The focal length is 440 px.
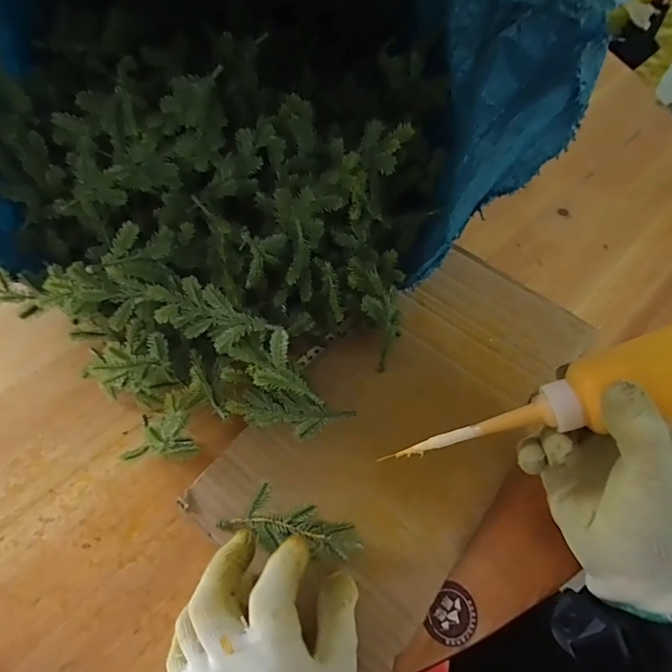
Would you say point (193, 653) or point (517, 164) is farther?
point (517, 164)

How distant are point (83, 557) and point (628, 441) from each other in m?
0.335

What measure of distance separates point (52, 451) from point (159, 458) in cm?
7.8

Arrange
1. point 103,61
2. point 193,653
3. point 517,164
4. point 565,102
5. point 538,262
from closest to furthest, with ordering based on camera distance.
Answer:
point 193,653
point 565,102
point 517,164
point 103,61
point 538,262

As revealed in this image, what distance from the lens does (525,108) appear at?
286 millimetres

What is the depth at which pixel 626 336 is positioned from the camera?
0.391 meters

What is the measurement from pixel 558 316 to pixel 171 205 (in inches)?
13.32

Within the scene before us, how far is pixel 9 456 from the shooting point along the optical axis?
0.318m

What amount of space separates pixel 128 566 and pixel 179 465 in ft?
0.223

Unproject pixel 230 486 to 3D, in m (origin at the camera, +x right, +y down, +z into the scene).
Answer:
(-0.073, 0.104, 0.305)

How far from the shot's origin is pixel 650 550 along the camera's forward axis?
0.234 meters

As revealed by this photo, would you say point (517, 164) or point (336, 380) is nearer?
point (517, 164)

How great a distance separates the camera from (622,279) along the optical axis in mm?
426

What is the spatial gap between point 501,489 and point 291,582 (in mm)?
163

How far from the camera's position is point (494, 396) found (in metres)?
0.344

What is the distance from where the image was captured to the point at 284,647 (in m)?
0.209

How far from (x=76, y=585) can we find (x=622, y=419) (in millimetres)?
337

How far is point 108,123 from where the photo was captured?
32.7 cm

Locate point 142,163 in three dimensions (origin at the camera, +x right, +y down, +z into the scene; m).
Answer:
(-0.151, -0.134, 0.344)

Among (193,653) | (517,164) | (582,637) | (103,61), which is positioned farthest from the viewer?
(103,61)

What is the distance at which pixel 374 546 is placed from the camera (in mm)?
287

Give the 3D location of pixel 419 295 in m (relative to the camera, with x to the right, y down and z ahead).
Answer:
(0.076, -0.037, 0.400)
